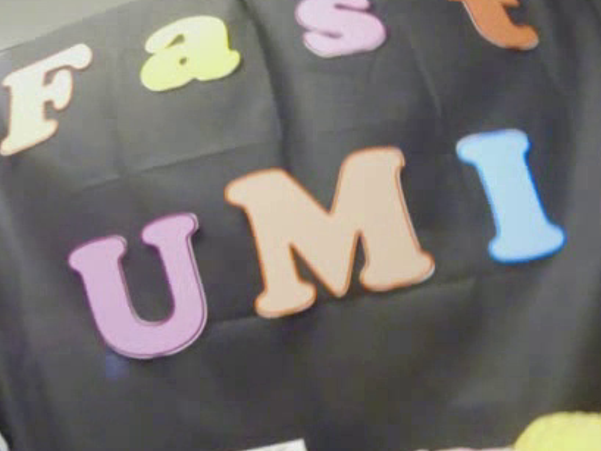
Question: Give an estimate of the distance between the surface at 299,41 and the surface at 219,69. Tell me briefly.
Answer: ~19.7 cm

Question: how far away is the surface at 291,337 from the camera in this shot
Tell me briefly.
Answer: Close to 95.8 cm.

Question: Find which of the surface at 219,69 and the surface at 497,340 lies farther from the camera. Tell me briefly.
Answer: The farther one is the surface at 219,69.

